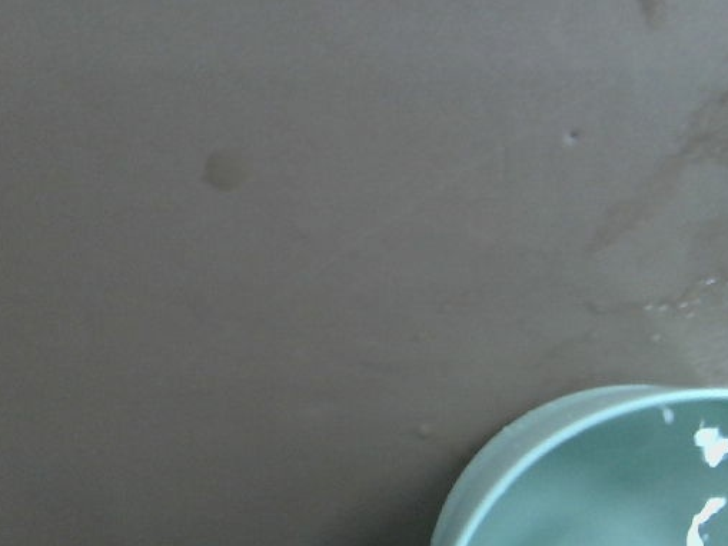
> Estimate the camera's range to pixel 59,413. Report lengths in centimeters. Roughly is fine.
16 cm
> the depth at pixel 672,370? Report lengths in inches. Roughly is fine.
6 in
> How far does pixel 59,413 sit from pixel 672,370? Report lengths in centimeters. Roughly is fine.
15 cm
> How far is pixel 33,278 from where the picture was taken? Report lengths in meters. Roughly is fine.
0.16 m
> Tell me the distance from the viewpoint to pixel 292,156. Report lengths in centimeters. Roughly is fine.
15 cm
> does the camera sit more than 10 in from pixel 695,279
No
